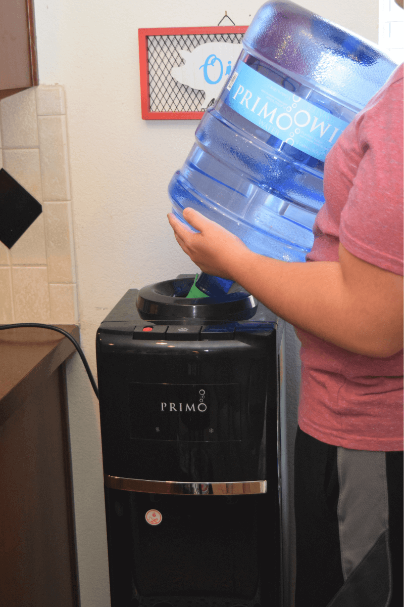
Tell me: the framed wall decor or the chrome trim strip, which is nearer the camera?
chrome trim strip
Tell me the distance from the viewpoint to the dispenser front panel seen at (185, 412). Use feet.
5.0
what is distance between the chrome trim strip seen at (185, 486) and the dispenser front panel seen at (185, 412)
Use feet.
0.5
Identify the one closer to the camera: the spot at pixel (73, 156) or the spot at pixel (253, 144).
spot at pixel (253, 144)
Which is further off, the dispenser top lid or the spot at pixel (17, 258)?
spot at pixel (17, 258)
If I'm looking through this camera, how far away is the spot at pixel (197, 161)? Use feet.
5.5
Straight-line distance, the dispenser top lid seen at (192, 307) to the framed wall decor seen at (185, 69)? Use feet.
1.9
